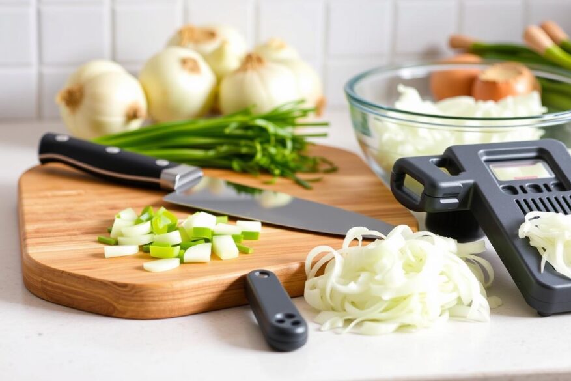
In this image, which is closer: the pile of sliced onion at (397, 282) or the chef's knife at (202, 186)? Answer in a sentence.
The pile of sliced onion is nearer the lens.
Is the wooden cutting board at (186, 287) nearer the camera than the glass mixing bowl at (446, 131), or is it the reverse? Answer in a sentence.
That's the wooden cutting board.
Which object is physically larger, the pile of sliced onion at (397, 282) or the chef's knife at (202, 186)? Answer in a sentence.
The chef's knife is larger.
